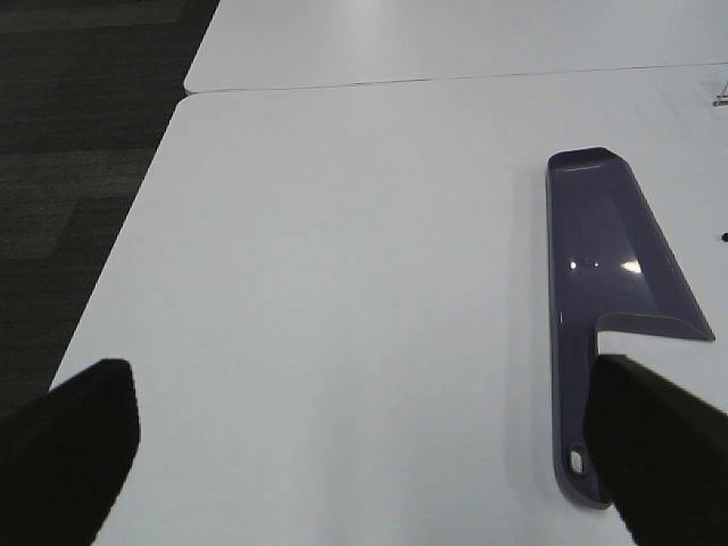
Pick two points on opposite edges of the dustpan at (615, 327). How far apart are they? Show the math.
Physical size ≈ 11.7 cm
Edge pixels: (549, 329), (708, 326)
Size in the image = sqrt((708 - 549)^2 + (329 - 326)^2) = 159 px
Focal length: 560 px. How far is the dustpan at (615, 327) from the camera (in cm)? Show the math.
Distance from the camera = focal length * physical size / size in the image = 560 * 11.7 / 159 = 41.2 cm
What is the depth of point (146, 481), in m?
0.380
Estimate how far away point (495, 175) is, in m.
0.554
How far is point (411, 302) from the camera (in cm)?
46.3
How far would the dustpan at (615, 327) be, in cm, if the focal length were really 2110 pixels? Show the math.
Distance from the camera = focal length * physical size / size in the image = 2110 * 11.7 / 159 = 155.3 cm
